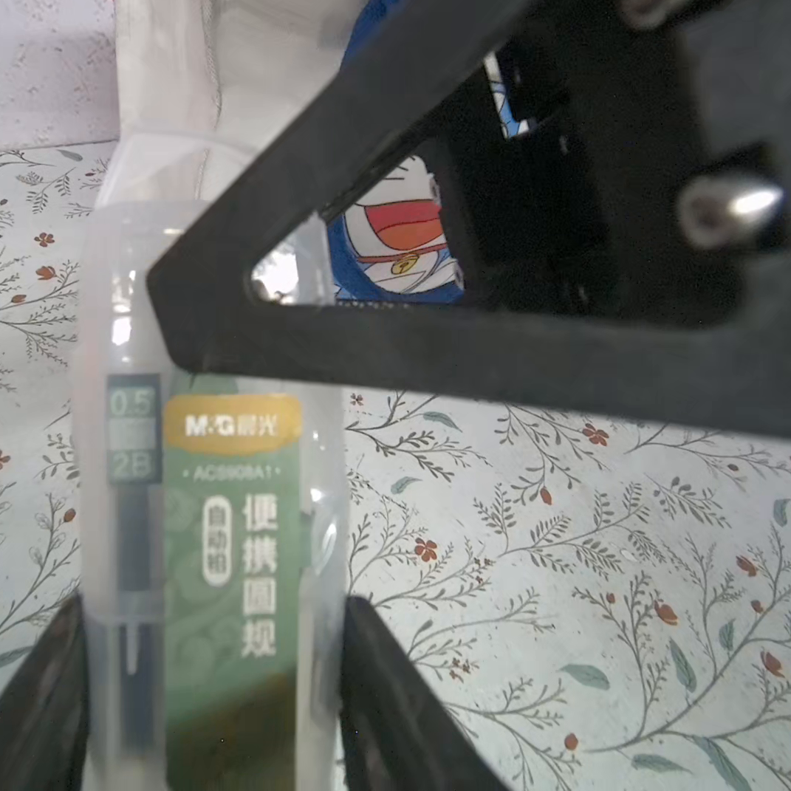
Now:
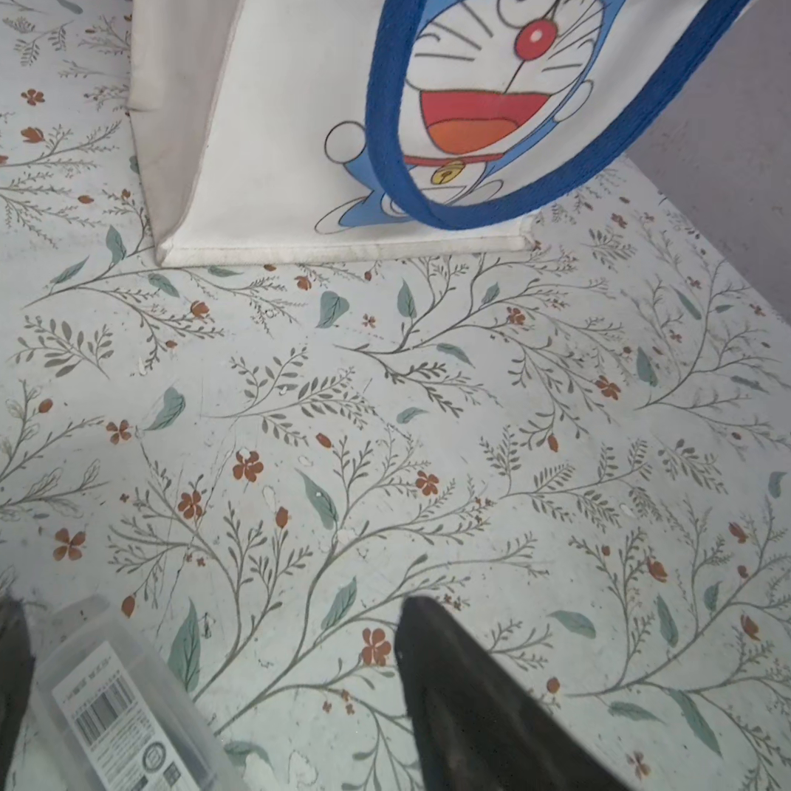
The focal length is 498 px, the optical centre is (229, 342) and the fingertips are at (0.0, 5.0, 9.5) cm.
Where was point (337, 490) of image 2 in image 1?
[340, 565]
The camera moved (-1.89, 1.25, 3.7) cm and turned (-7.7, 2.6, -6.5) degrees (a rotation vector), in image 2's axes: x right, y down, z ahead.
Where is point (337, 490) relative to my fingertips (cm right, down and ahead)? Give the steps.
In image 1: (340, 565)
Lens distortion: small
With the camera's turn undone = (340, 565) rotated by (7.7, -2.6, 6.5) degrees = (291, 497)
Parallax in x = 291 - 337 = -46 px
Pixels from centre = 291 - 229 = 62 px
Depth = (focal length * move right - pixels from centre * move ahead) / parallax = (498 * (-1.89) - 62 * 3.7) / (-46) = (-941.22 - 229.4) / (-46) = -1170.62 / (-46) = 25.4 cm
Right of the camera: about 5.5 cm
Down from the camera: about 7.1 cm
Offset = (right, down, depth) - fingertips = (5.5, 7.1, 25.4) - (0.0, 5.0, 9.5) = (5.5, 2.1, 15.9) cm
Would the fingertips close on that exact spot? no
